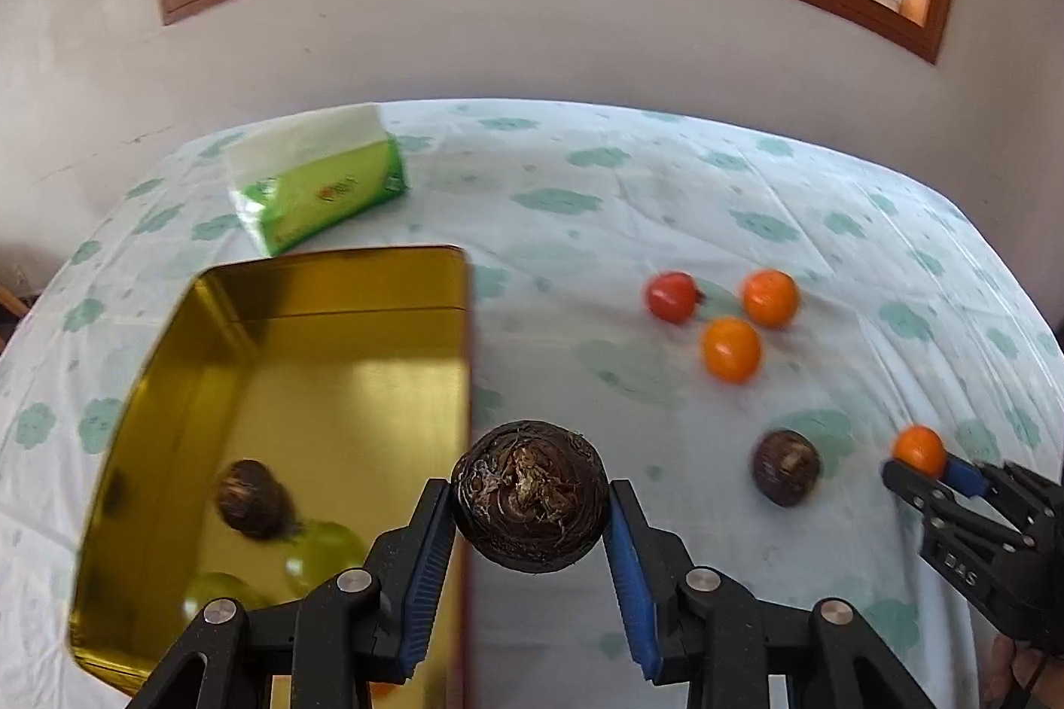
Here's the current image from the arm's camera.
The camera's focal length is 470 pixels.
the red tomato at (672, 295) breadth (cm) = 3
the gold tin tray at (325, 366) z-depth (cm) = 25
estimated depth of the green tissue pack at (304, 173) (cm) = 29
